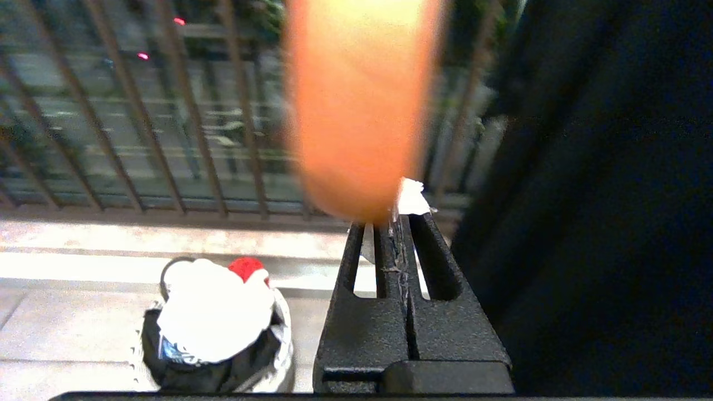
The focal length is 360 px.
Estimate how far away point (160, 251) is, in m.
1.088
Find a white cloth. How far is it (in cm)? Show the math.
Location: (216, 313)
Endpoints: (165, 303), (269, 321)
Span in the image = sqrt((269 - 165)**2 + (321 - 303)**2) = 106 px
True span ~ 24.2 cm
Depth = focal length * true span / span in the image = 360 * 24.2 / 106 = 82.2 cm
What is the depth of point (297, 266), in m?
1.144
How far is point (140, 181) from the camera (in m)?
1.056
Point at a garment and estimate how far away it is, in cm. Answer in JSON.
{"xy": [211, 377], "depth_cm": 79.9}
